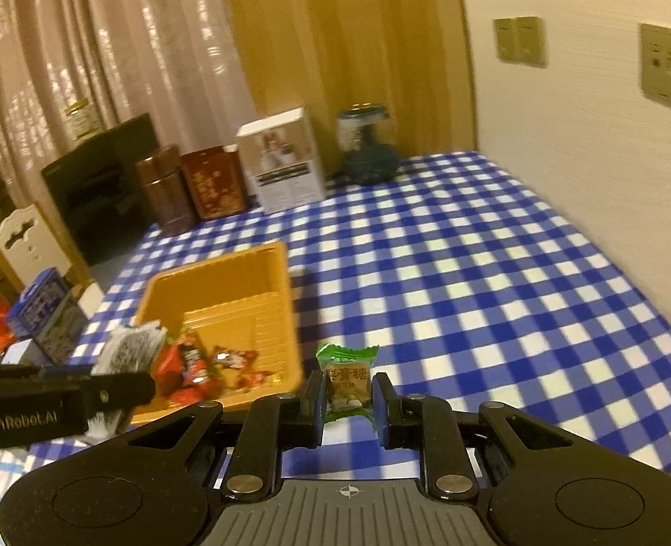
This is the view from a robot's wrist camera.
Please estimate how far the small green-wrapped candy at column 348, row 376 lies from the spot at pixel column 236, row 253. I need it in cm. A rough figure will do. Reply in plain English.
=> 39 cm or so.
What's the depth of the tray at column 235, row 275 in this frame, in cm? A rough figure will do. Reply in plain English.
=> Roughly 50 cm from the viewpoint.
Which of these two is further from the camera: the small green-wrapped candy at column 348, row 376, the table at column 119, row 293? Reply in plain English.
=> The farther one is the table.
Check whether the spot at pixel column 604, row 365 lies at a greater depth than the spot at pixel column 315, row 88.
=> No
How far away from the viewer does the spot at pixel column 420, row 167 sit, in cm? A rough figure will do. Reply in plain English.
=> The spot at pixel column 420, row 167 sits about 78 cm away.
